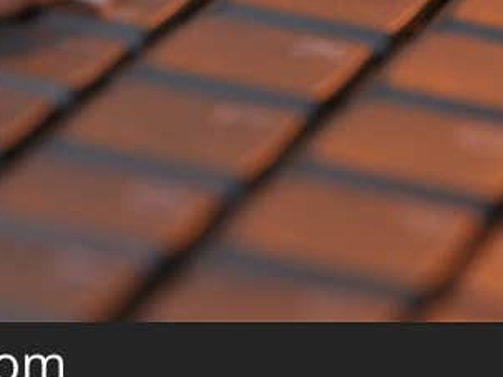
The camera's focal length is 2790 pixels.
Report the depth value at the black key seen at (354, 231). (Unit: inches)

7.4

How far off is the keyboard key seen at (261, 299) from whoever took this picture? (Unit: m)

0.184

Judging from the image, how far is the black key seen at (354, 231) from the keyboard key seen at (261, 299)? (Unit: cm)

0.9

